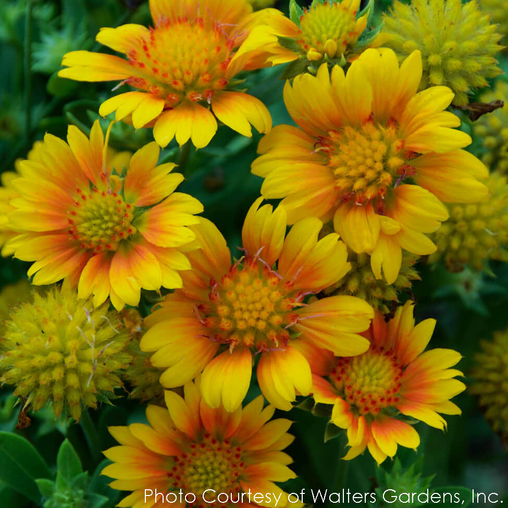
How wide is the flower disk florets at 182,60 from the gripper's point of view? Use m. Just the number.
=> 0.035
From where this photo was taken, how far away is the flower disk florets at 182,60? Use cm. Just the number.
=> 30.1
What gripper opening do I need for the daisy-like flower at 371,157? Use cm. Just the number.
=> 6.3
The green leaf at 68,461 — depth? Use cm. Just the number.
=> 29.2
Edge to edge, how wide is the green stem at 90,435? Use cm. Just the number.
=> 0.4
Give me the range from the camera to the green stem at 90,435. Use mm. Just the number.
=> 306
